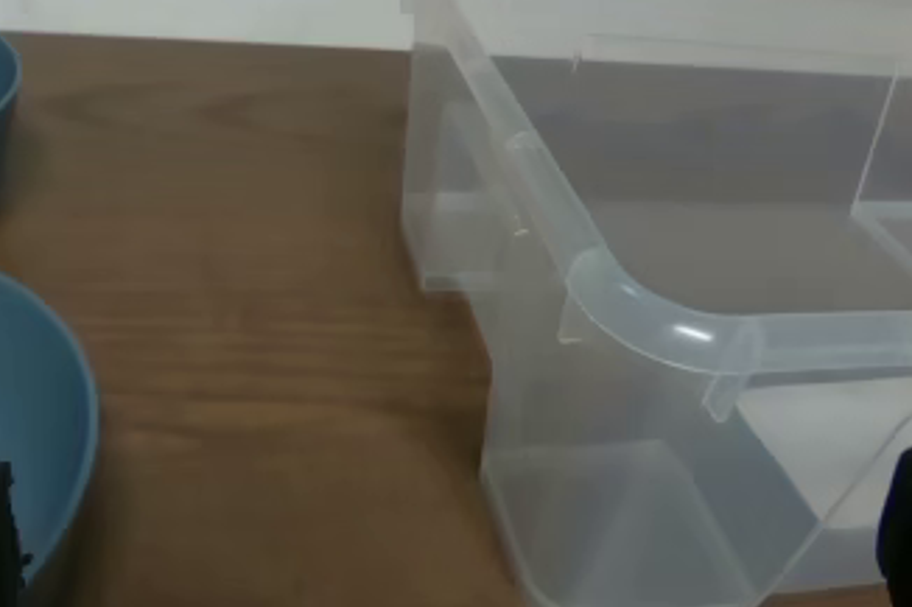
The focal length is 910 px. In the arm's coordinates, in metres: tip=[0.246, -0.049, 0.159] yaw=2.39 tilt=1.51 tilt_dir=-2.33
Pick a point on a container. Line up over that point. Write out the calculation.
Container: at (765, 177)
Spot straight below the gripper: below the image
Gap right in the image: about 0.207 m
Gap up in the image: about 0.360 m
Image right, in the arm's axes = (cos(yaw), sin(yaw)) = (cos(2.39), sin(2.39)) = (-0.731, 0.683)
Image up, in the arm's axes = (-sin(yaw), cos(yaw)) = (-0.683, -0.731)
Move = gap right * image right + gap up * image up = 0.207 * (-0.731, 0.683) + 0.360 * (-0.683, -0.731) = (-0.397, -0.122) m
New position = tip + move = (0.246, -0.049) + (-0.397, -0.122) = (-0.151, -0.171) m
Distance to move = sqrt((-0.397)^2 + (-0.122)^2) = 0.415 m
Lined up before the move (within 0.02 m)? 0.415 >= 0.02, so no
